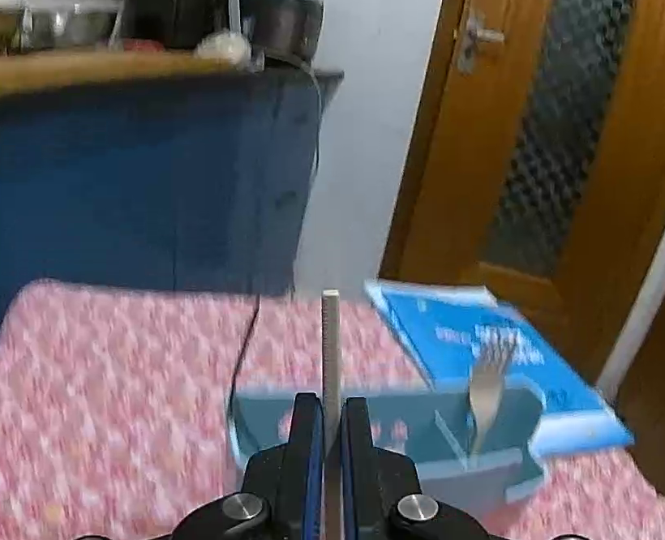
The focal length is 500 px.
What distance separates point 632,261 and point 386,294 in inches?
47.17

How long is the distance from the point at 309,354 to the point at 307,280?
131.8 centimetres

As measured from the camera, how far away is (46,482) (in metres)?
0.265

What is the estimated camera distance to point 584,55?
3.960 ft

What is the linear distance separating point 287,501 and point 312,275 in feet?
5.537

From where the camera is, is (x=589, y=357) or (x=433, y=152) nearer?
(x=433, y=152)

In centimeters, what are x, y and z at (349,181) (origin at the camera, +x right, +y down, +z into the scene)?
(5.6, -28.9, 161.1)

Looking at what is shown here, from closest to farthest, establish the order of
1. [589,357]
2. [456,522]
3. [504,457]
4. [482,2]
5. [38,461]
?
1. [456,522]
2. [504,457]
3. [38,461]
4. [482,2]
5. [589,357]

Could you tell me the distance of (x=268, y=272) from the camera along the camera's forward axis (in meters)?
1.510

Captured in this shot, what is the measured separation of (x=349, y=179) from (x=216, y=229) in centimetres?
64.4

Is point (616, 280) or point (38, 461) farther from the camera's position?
point (616, 280)

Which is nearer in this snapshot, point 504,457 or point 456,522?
point 456,522

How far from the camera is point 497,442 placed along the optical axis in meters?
0.307

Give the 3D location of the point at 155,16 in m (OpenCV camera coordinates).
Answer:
(-0.401, -0.576, 0.978)

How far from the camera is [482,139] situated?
4.416 ft

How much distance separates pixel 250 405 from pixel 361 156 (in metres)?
1.397

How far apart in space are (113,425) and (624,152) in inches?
58.37

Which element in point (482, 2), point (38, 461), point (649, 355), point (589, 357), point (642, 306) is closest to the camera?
point (38, 461)

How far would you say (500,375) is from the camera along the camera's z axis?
289 mm

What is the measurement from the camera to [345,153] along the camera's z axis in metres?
1.583

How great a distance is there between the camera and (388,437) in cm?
28.8

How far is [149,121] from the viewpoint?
722mm

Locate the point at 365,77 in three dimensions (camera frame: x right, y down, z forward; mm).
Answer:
(101, -601, 1475)
